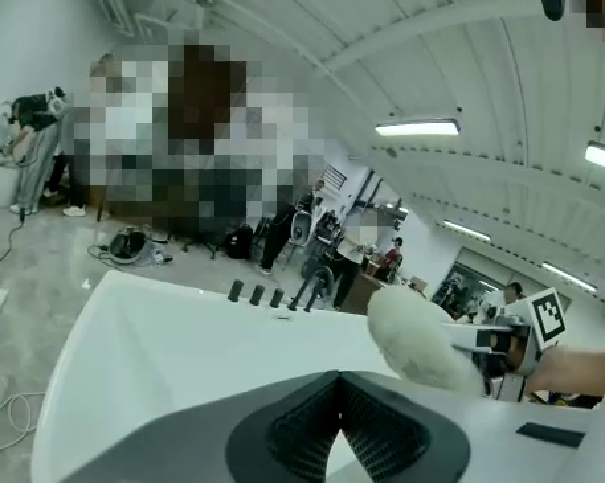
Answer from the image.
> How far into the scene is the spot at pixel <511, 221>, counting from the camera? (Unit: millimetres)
2674 millimetres
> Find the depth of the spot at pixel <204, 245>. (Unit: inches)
115.3 inches
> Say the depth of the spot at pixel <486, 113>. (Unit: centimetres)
146.3 centimetres
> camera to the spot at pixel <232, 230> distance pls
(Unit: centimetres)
321.9 centimetres
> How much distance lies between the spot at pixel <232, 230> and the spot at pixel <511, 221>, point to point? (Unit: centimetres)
520.4 centimetres
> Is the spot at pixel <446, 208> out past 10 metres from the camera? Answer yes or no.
no
